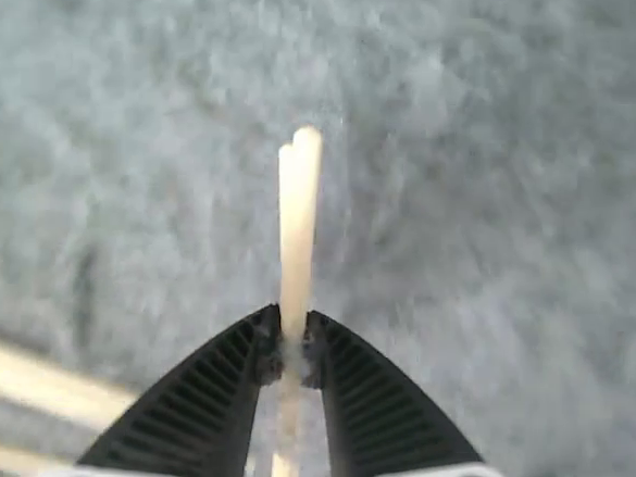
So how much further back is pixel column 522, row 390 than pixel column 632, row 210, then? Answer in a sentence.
Compared with pixel column 632, row 210, pixel column 522, row 390 is farther from the lens by 0.021 m.
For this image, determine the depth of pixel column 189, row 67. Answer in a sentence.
From the look of it, pixel column 189, row 67 is 0.132 m from the camera.
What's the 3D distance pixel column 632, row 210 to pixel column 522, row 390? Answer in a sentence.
The estimated distance from pixel column 522, row 390 to pixel column 632, row 210 is 0.066 m.
